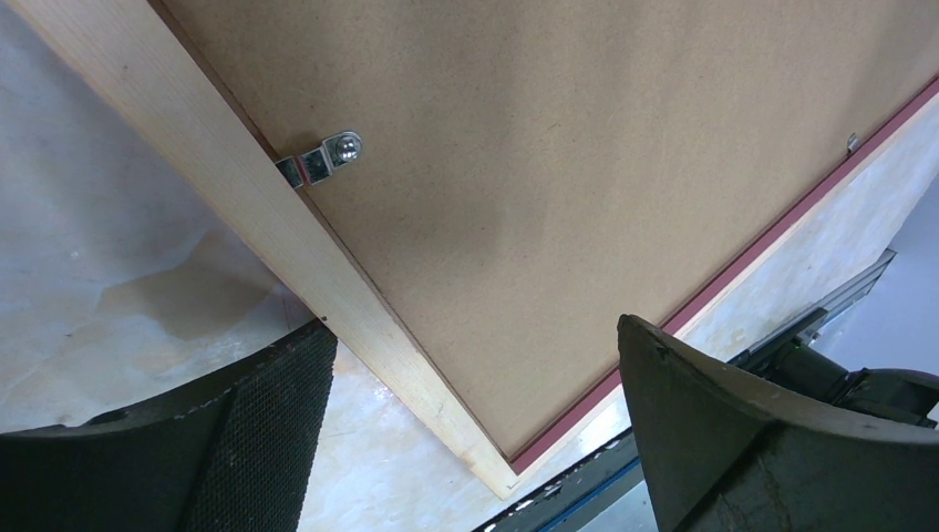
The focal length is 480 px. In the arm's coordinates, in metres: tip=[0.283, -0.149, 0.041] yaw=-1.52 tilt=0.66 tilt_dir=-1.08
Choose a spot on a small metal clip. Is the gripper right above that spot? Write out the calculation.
Small metal clip: pixel (305, 169)
Spot straight below the gripper: (439, 291)
Error right in the image ≈ -0.036 m
Error up in the image ≈ 0.054 m
Image right, in the arm's axes = (cos(yaw), sin(yaw)) = (cos(-1.52), sin(-1.52)) = (0.051, -0.999)
Image up, in the arm's axes = (-sin(yaw), cos(yaw)) = (0.999, 0.051)
Move = error right × image right + error up × image up = -0.036 × (0.051, -0.999) + 0.054 × (0.999, 0.051) = (0.052, 0.039) m
Target = tip + move = (0.283, -0.149) + (0.052, 0.039) = (0.335, -0.110) m
Distance to move = √(0.052² + 0.039²) = 0.065 m
Lined up (within 0.02 m)? 0.065 ≥ 0.02, so no
